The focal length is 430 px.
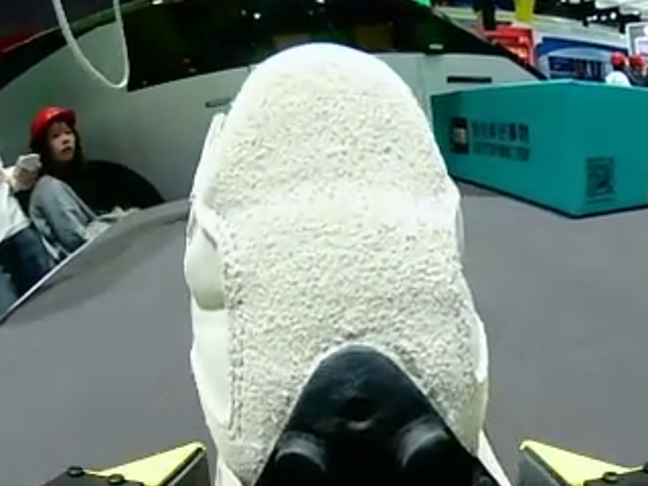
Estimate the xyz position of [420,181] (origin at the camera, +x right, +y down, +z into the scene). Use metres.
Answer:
(0.018, -0.012, 0.080)

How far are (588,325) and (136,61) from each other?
9.082ft

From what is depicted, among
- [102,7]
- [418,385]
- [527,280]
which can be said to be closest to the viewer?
[418,385]

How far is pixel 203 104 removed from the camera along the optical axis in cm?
241.7

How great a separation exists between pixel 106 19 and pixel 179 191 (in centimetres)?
126.3

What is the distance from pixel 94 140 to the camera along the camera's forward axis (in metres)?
2.34

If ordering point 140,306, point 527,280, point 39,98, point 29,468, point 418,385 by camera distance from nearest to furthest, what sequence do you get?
point 418,385 < point 29,468 < point 527,280 < point 140,306 < point 39,98

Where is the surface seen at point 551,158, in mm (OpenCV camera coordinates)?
(237, -96, 405)

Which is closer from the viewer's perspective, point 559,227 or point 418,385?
point 418,385

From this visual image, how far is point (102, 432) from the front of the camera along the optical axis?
0.571ft

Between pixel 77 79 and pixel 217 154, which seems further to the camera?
pixel 77 79

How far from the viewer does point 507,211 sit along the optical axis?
1.414 feet

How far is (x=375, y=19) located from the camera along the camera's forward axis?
8.159ft

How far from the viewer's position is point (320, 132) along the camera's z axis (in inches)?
3.06

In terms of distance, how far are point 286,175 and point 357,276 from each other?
0.074 feet

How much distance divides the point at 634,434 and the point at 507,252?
215mm

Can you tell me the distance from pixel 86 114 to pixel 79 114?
44mm

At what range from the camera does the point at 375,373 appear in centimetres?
7.3

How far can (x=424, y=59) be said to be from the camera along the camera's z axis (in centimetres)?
255.6

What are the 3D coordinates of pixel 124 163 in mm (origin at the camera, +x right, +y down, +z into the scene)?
(-1218, -514, 2406)

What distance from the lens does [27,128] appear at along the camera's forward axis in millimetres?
2218

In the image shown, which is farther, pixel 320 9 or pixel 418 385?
pixel 320 9

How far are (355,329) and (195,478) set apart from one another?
0.07 meters
